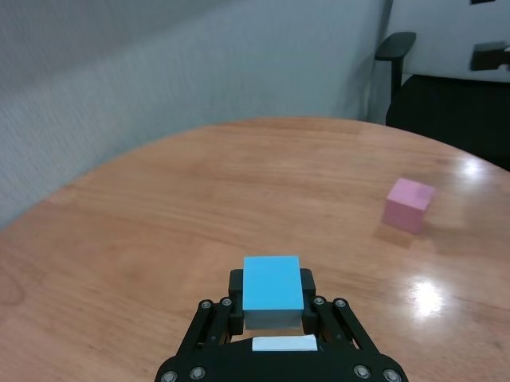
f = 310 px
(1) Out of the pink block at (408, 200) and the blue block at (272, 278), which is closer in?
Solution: the blue block
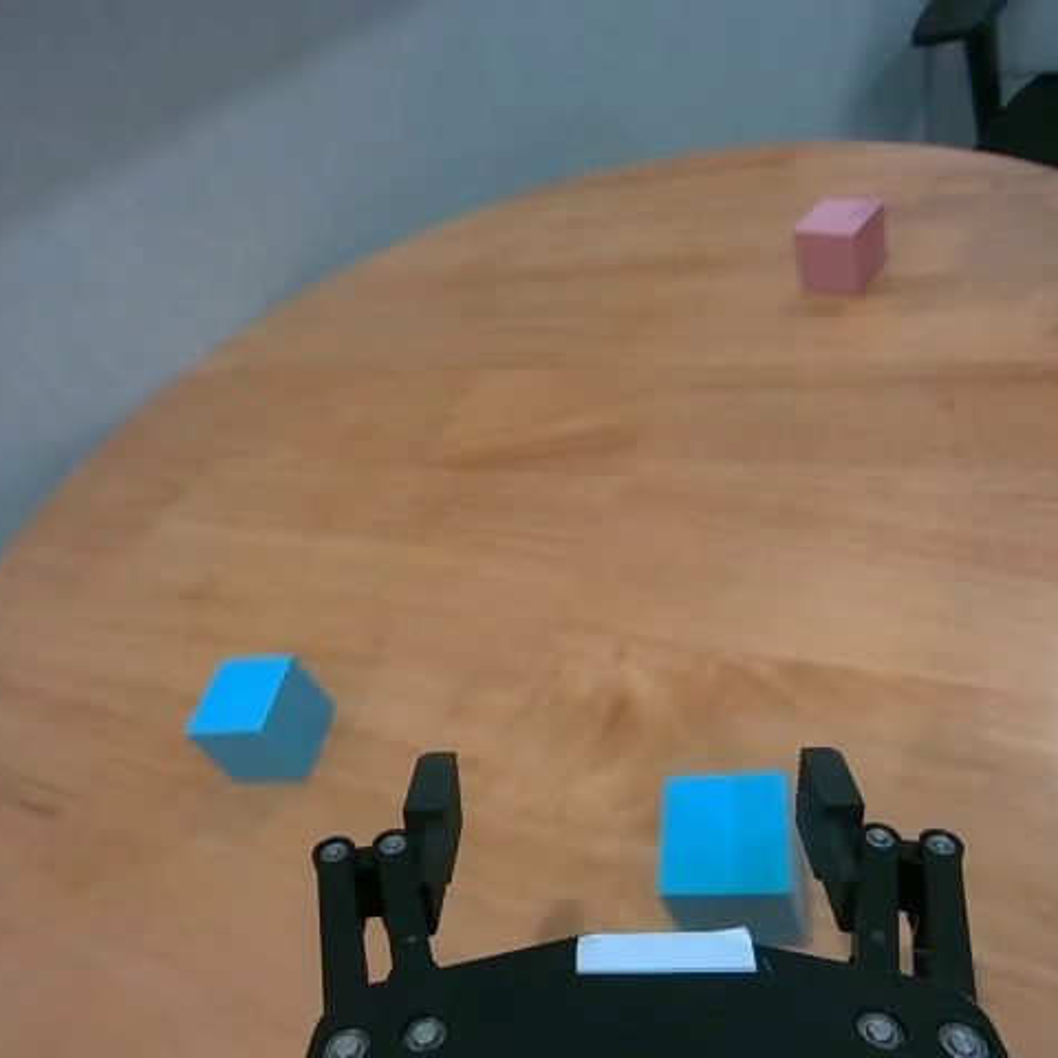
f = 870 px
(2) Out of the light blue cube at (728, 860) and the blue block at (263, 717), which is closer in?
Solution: the light blue cube
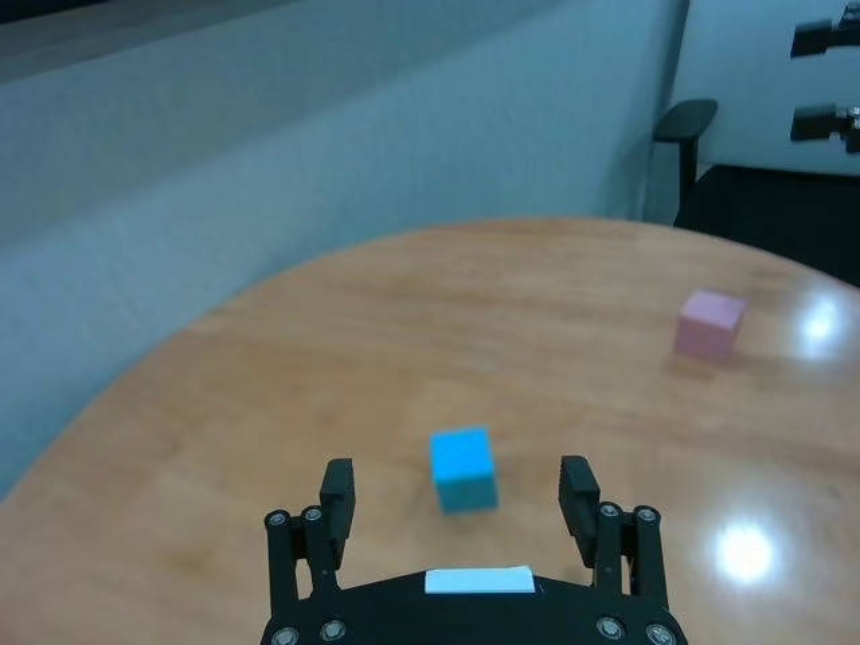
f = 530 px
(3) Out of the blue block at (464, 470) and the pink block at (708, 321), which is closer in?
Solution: the blue block
